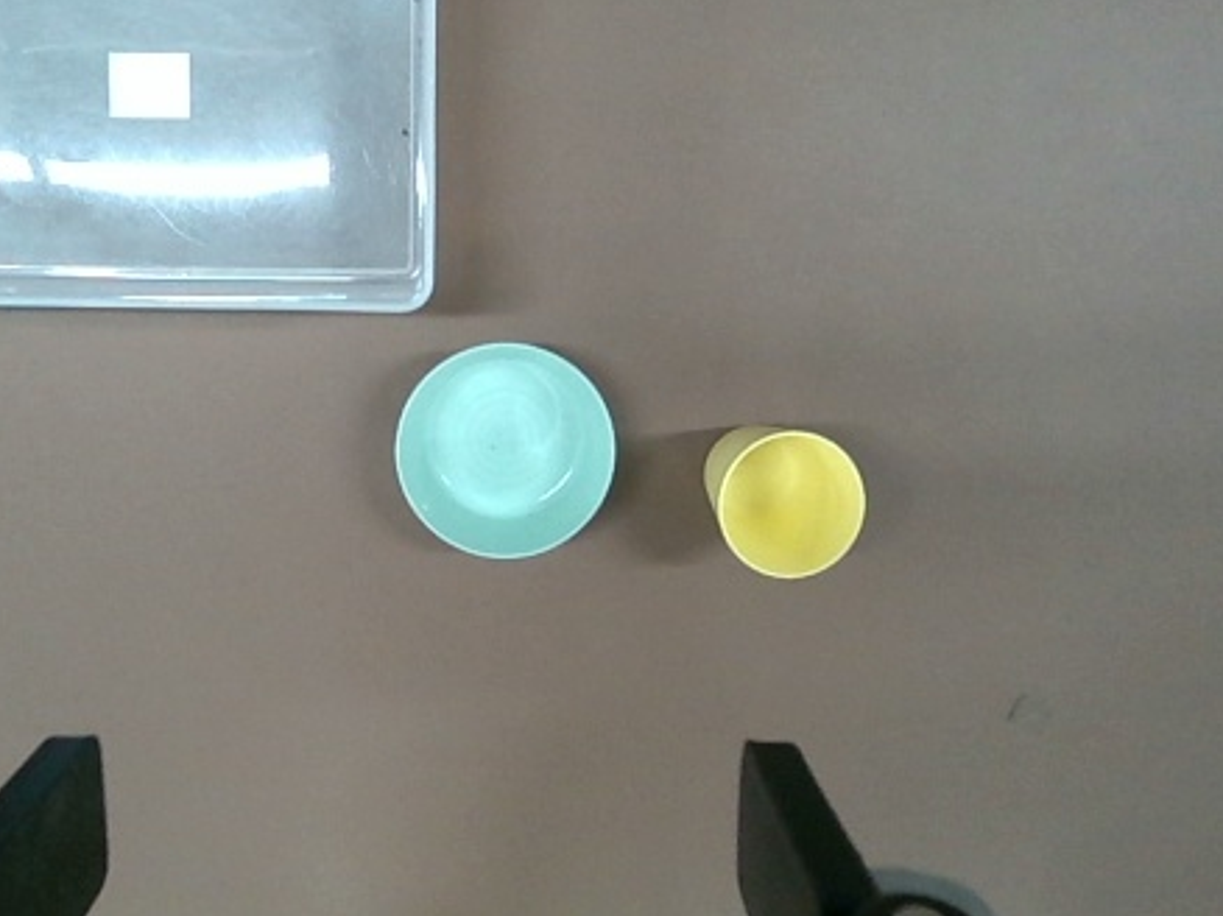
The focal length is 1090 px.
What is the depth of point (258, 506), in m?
0.63
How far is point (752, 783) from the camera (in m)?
0.14
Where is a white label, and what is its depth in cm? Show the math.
Position in the image: (149, 79)
Endpoints: (110, 86), (191, 86)
Span in pixels = 191 − 110 = 81 px
Physical span ≈ 4.5 cm
Depth = focal length × physical span / span in pixels = 1090 × 4.5 / 81 = 60.6 cm
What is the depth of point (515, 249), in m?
0.61
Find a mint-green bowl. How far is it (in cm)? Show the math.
Position in the image: (509, 439)
Endpoints: (397, 451), (612, 451)
Span in pixels = 612 − 397 = 215 px
Physical span ≈ 12.0 cm
Depth = focal length × physical span / span in pixels = 1090 × 12.0 / 215 = 60.8 cm
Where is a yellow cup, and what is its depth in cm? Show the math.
Position in the image: (788, 495)
Endpoints: (784, 431), (784, 576)
Span in pixels = 576 − 431 = 145 px
Physical span ≈ 7.6 cm
Depth = focal length × physical span / span in pixels = 1090 × 7.6 / 145 = 57.1 cm
